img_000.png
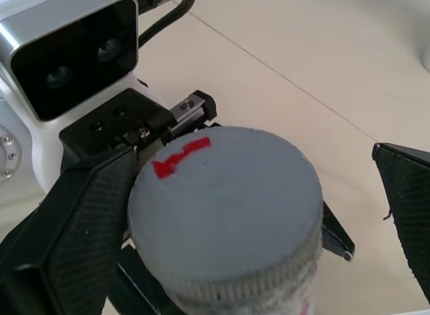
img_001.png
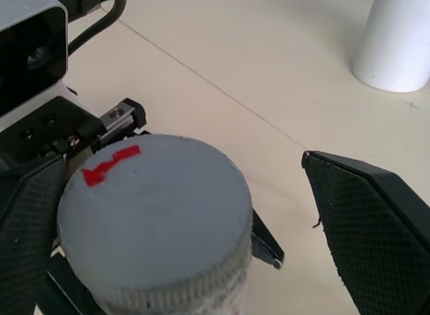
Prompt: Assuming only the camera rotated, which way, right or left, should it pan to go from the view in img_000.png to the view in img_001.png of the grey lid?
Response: Right.

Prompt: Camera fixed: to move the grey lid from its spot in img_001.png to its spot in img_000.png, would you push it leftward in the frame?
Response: No.

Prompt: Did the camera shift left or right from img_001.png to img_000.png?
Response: Left.

